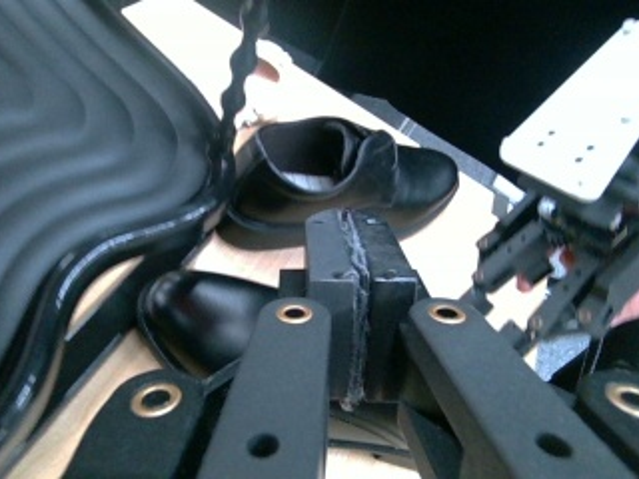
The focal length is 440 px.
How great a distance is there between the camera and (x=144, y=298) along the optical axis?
310mm

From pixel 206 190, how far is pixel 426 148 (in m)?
0.297

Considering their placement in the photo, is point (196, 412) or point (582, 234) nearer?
point (196, 412)

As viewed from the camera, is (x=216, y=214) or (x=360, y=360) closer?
(x=360, y=360)

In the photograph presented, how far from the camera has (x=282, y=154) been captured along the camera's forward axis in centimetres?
36.4

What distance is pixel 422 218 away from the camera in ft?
1.514

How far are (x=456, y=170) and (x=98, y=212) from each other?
0.383 m

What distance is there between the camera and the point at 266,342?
6.7 centimetres

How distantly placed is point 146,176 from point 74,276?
0.079m

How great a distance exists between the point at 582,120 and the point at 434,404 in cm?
19.8

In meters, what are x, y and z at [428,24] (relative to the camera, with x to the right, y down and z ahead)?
(0.301, -0.595, 1.211)

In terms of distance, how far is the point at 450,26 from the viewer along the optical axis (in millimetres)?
1203

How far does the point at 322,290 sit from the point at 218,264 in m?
0.300

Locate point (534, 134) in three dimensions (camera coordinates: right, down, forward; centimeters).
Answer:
(11.0, -5.4, 22.6)

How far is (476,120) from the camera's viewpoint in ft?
4.521

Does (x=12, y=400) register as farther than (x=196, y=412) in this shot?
Yes

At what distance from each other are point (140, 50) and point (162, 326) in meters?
0.187

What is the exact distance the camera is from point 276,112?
1.655 ft

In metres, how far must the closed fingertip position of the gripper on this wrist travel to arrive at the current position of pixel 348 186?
0.254

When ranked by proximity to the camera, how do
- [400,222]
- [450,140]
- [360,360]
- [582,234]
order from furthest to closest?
[450,140] → [400,222] → [582,234] → [360,360]

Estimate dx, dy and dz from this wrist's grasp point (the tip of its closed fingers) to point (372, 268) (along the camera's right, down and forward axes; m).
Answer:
(0.005, 0.004, -0.027)

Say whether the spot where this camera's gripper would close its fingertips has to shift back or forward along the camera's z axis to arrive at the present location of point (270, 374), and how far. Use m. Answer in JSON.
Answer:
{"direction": "back", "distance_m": 0.052}

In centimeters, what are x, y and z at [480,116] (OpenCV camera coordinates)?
(49.7, -38.1, 136.2)

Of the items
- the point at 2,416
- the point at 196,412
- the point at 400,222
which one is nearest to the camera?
the point at 196,412

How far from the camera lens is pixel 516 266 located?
10.83 inches

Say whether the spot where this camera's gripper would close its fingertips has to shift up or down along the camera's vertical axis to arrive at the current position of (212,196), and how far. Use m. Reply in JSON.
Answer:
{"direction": "up", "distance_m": 0.029}

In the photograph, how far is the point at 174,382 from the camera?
6.0cm
